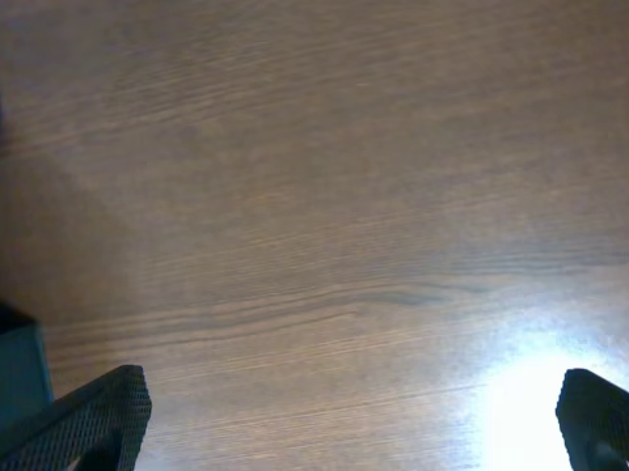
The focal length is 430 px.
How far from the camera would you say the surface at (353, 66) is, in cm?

roughly 31.2cm

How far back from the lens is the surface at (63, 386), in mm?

roughly 366mm

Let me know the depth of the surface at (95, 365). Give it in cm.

roughly 36.1cm

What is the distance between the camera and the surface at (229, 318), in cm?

roughly 34.3cm

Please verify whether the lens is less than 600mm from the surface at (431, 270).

yes

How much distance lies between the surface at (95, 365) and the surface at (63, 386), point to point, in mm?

roughly 33mm

